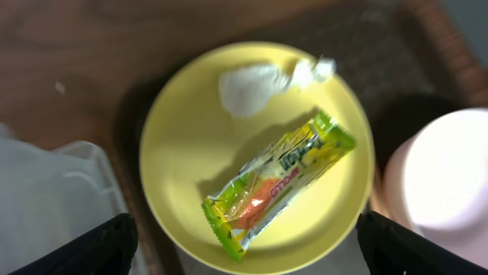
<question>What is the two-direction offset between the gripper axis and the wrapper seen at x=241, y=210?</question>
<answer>left 0.3 cm, down 6.7 cm</answer>
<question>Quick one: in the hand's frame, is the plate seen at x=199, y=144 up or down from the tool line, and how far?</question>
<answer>down 3.0 cm</answer>
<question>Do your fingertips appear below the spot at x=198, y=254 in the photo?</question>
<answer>no</answer>
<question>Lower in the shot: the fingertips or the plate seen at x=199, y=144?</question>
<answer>the fingertips</answer>
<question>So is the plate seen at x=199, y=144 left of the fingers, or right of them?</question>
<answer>left</answer>
